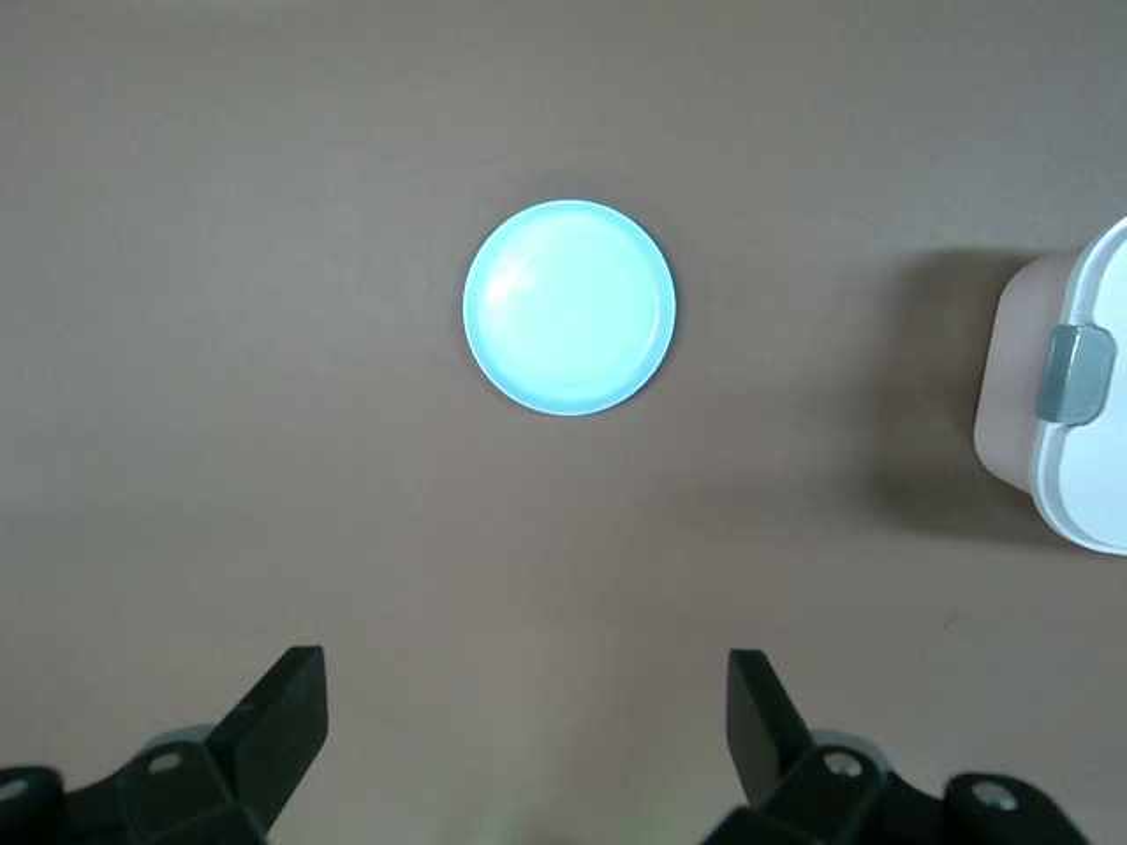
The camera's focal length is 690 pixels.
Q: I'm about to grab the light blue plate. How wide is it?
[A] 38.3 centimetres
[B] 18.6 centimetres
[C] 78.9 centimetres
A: B
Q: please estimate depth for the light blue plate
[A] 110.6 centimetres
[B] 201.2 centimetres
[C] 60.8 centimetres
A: C
